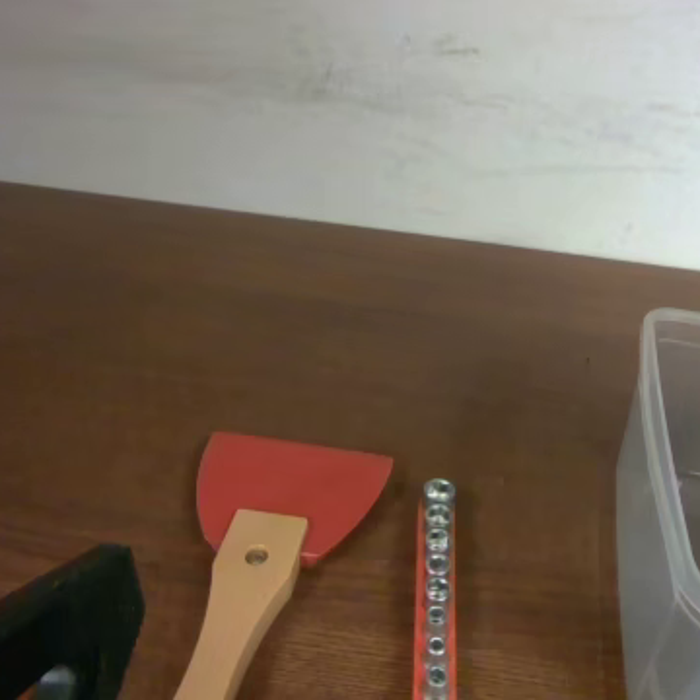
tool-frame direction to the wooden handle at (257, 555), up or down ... Down.
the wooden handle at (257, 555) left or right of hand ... Left.
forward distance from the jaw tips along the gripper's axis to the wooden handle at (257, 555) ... 0.137 m.
